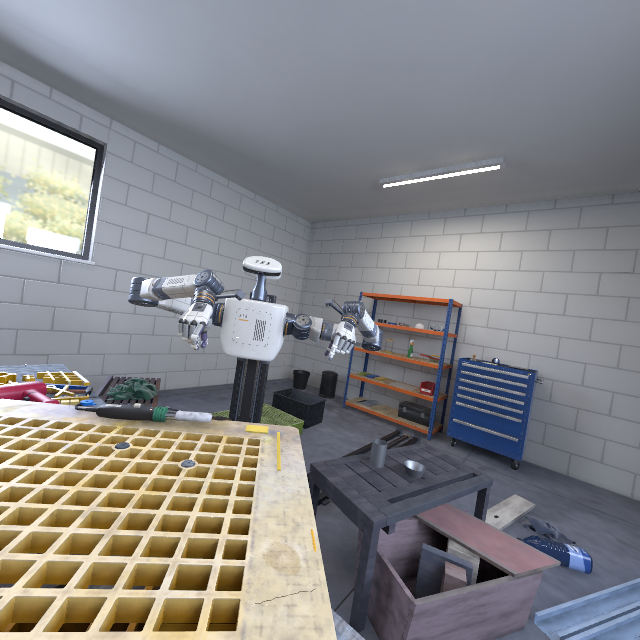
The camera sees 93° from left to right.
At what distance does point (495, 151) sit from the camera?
100.86 inches

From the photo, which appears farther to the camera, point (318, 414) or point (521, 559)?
point (318, 414)

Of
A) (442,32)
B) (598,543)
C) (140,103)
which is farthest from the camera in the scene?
(140,103)

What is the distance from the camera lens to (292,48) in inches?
73.25

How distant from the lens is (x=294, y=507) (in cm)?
53.9

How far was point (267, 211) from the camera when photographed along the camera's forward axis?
457.6cm

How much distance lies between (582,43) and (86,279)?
4060 mm

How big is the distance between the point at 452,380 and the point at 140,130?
4438 millimetres

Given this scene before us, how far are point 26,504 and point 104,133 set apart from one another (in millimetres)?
3646

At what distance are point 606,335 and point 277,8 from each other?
3708 millimetres

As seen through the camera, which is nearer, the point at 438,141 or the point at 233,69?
the point at 233,69

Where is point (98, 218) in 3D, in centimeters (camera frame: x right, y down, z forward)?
(-219.2, -100.5, 298.3)

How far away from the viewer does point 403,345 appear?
162.47 inches

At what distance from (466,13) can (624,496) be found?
3.90 m

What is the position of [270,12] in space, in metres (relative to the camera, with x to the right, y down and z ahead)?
(-0.272, -1.689, 1.655)

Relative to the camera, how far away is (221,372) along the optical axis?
4.31 m

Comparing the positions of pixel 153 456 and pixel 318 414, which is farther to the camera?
pixel 318 414

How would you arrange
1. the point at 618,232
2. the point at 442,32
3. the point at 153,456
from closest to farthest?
the point at 153,456 → the point at 442,32 → the point at 618,232

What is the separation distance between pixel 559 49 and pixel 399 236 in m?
2.70

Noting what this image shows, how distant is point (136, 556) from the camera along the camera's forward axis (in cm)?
39.2

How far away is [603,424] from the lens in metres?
2.85

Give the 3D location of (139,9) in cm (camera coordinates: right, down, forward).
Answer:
(-105.2, -180.9, 175.6)

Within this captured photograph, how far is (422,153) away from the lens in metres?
2.75
